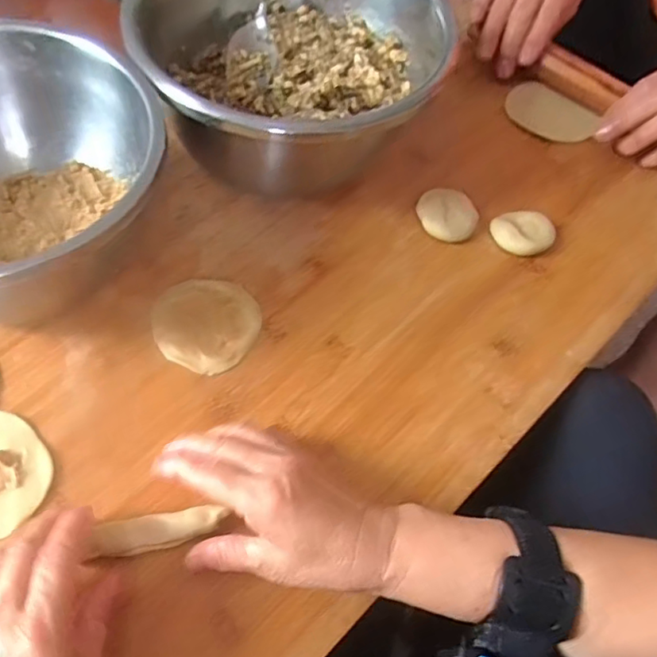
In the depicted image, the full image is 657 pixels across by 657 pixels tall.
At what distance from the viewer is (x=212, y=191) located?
482 mm

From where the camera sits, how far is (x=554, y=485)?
0.426 metres

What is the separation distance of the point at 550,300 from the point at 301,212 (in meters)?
0.214

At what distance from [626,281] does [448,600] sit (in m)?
0.319

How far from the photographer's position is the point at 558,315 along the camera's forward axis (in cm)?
46.8

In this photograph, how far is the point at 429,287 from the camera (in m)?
0.462

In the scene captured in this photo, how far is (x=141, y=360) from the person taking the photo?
0.389 metres

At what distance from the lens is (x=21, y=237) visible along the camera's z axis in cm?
41.0

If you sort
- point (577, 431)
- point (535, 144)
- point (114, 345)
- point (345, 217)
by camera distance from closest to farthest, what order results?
1. point (114, 345)
2. point (577, 431)
3. point (345, 217)
4. point (535, 144)

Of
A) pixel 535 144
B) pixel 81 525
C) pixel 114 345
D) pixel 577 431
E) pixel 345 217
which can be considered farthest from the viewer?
pixel 535 144

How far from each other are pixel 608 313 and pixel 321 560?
317 millimetres

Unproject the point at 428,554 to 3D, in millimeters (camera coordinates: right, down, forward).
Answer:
(51, 118, 281)

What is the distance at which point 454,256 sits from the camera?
480 millimetres

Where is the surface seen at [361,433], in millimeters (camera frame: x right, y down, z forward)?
(22, 75, 386)

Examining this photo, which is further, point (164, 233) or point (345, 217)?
point (345, 217)

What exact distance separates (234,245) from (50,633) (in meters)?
0.311

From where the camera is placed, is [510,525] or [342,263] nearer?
[510,525]

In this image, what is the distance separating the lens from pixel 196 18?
523mm

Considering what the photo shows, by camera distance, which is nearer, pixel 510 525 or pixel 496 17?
pixel 510 525

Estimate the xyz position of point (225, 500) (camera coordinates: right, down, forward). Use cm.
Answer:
(-5.7, 9.5, 29.3)

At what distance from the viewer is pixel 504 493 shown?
428 mm

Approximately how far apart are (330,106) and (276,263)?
13.5 centimetres

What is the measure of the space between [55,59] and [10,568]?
0.364 metres
